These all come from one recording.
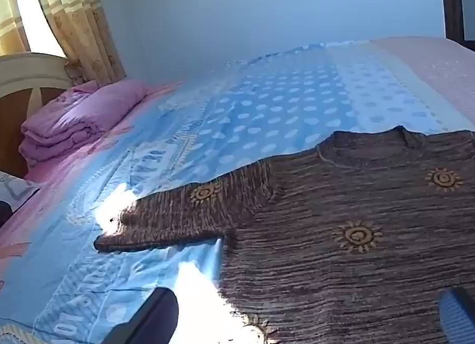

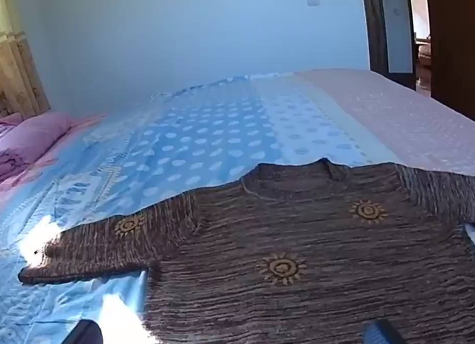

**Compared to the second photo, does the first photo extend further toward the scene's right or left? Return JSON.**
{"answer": "left"}

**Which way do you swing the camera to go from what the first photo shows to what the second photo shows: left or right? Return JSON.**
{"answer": "right"}

